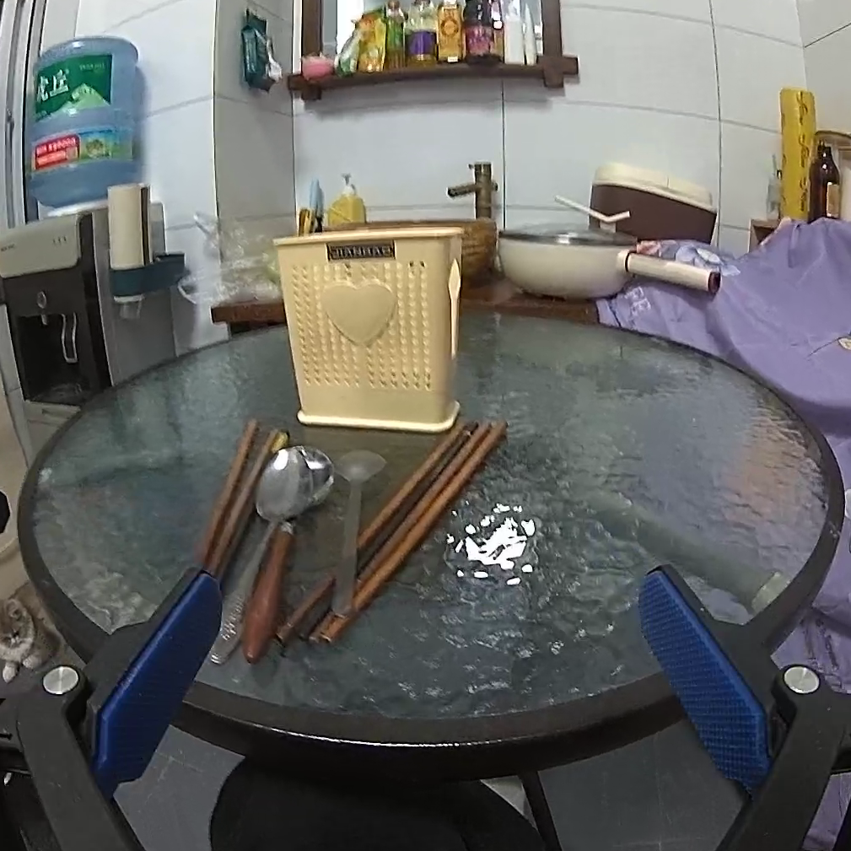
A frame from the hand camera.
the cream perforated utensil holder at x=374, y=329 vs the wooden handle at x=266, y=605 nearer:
wooden handle
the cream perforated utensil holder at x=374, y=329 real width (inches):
5.4
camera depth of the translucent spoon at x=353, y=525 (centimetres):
29.4
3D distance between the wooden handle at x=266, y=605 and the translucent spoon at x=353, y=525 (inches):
3.4
